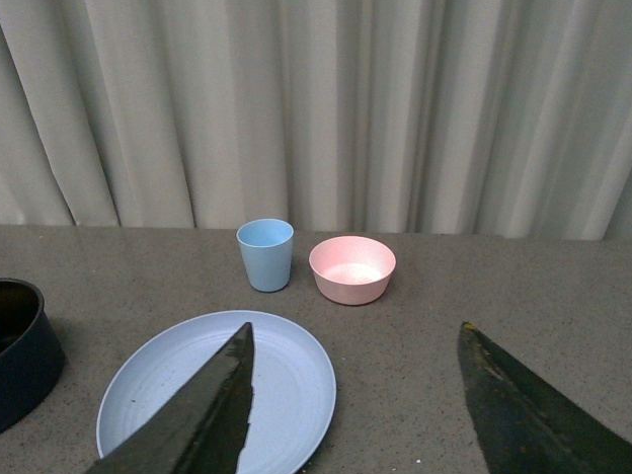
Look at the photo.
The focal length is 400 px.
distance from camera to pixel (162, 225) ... 73.4 centimetres
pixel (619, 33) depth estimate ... 56.4 centimetres
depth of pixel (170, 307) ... 54.1 centimetres
